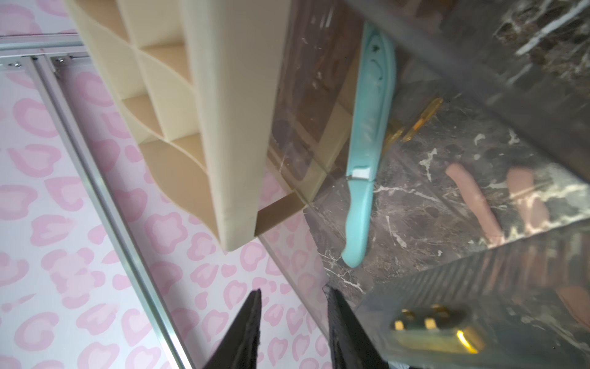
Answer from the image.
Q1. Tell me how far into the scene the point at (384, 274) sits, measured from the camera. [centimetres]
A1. Roughly 40.8 centimetres.

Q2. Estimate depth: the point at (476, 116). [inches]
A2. Roughly 8.4 inches.

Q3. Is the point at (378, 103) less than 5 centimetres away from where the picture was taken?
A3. Nope.

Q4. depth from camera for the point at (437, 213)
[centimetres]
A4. Roughly 28.1 centimetres.

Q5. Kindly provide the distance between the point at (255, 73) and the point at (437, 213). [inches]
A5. Roughly 12.0 inches.

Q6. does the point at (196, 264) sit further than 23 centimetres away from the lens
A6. Yep.

